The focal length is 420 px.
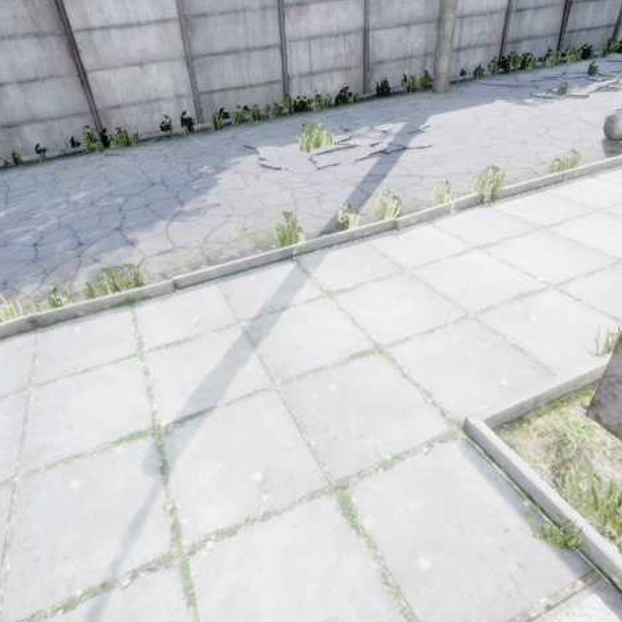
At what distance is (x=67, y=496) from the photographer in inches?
108

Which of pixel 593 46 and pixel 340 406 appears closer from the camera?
pixel 340 406

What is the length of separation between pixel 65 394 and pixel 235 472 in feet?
5.90

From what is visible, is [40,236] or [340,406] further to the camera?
[40,236]

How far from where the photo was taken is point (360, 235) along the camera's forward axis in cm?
561

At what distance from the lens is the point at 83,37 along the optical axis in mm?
10180

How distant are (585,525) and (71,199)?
350 inches

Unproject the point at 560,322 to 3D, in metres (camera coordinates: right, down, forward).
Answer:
(2.22, 0.09, 4.01)

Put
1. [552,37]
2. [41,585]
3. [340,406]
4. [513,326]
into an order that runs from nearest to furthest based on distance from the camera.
[41,585]
[340,406]
[513,326]
[552,37]

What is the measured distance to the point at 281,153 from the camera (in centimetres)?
931

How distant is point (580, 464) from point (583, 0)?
67.0 feet

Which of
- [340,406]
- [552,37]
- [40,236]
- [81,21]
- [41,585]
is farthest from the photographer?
[552,37]

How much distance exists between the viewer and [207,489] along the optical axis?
9.05ft

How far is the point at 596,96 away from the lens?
451 inches

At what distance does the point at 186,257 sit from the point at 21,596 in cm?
400

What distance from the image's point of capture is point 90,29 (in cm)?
1016

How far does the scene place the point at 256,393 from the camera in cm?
345

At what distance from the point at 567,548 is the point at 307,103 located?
43.6 ft

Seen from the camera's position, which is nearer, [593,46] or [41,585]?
[41,585]

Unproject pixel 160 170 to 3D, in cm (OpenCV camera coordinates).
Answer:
(-338, -313, 905)

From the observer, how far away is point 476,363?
363 centimetres

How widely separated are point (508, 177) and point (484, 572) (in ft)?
20.9

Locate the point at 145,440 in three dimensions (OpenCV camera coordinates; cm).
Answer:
(-126, 97, 309)
